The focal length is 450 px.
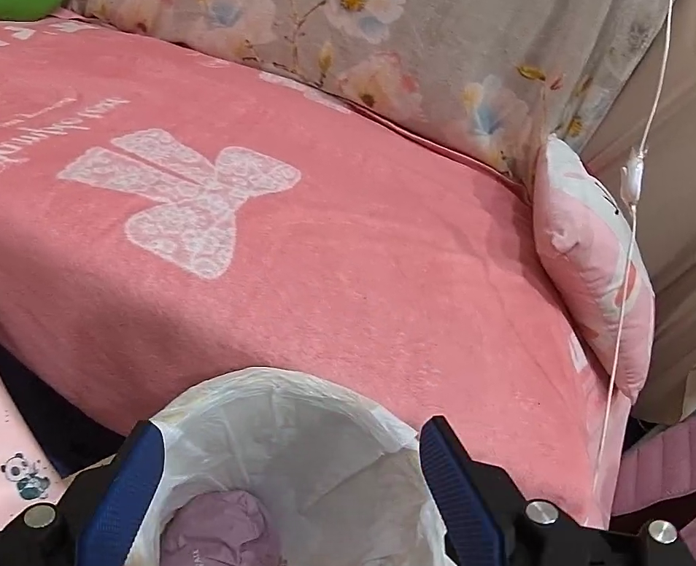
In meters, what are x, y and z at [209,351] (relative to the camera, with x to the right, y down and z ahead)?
(-0.114, 0.057, 0.357)

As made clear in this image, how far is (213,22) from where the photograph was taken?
818 millimetres

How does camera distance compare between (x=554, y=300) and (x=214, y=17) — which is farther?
(x=214, y=17)

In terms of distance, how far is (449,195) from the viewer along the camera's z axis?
73.4 centimetres

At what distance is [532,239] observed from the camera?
2.515 ft

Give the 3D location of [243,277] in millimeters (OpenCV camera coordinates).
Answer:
(-93, -5, 393)

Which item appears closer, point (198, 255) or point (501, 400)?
point (198, 255)

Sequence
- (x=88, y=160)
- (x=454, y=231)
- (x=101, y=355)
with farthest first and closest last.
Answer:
(x=454, y=231) > (x=88, y=160) > (x=101, y=355)

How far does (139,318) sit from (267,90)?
57.7cm

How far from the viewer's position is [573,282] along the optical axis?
606mm

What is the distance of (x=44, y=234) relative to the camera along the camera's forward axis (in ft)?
1.088

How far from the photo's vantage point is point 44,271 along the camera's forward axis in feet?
1.127

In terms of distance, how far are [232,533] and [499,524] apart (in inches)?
16.13

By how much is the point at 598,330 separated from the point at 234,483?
1.926 feet

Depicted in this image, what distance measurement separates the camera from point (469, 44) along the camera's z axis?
75.4 centimetres

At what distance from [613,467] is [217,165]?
879 millimetres

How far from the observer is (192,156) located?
0.507 meters

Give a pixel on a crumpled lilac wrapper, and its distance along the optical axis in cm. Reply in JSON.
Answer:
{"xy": [218, 548], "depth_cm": 38.5}
